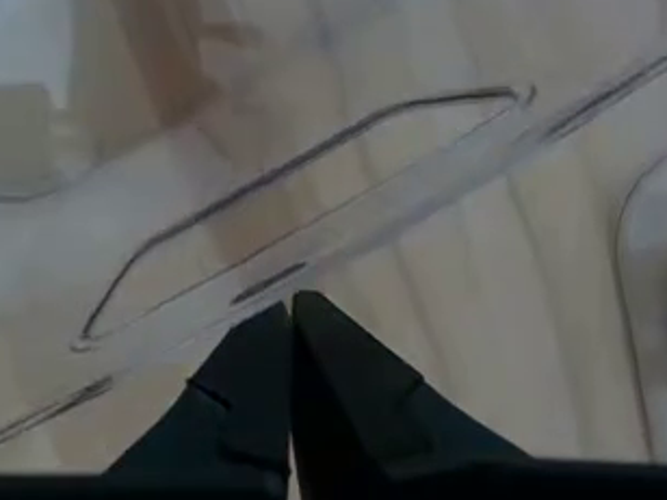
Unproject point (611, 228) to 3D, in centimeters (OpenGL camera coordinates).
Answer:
(8.1, 0.7, -23.0)

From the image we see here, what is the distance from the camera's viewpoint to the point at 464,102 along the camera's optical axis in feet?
0.679

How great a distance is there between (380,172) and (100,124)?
80 millimetres

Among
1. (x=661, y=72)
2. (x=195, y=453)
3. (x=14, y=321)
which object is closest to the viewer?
(x=195, y=453)

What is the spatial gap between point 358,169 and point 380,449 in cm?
14.6

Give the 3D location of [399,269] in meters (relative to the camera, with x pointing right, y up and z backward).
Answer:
(0.018, -0.005, -0.217)

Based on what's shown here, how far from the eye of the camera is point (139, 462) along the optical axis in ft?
0.196

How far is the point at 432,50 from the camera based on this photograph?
200 mm

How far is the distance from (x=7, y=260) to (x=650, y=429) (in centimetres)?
21.0

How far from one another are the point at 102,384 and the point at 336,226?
83mm

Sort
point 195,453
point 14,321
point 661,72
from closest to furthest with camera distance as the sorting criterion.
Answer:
point 195,453 < point 14,321 < point 661,72

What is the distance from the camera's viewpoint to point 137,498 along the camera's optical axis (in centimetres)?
3.6

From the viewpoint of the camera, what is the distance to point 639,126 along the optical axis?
0.222m

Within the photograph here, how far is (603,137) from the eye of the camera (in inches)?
8.69

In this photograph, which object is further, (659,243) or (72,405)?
(659,243)

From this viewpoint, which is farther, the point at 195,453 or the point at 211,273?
the point at 211,273

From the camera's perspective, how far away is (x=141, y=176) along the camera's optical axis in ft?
0.622

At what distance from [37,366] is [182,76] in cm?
9.4

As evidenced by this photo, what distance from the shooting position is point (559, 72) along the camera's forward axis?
212 millimetres

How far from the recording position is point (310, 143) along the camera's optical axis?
0.199 meters

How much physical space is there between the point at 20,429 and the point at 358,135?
0.433ft

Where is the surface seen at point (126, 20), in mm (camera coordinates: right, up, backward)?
(-54, 60, -177)
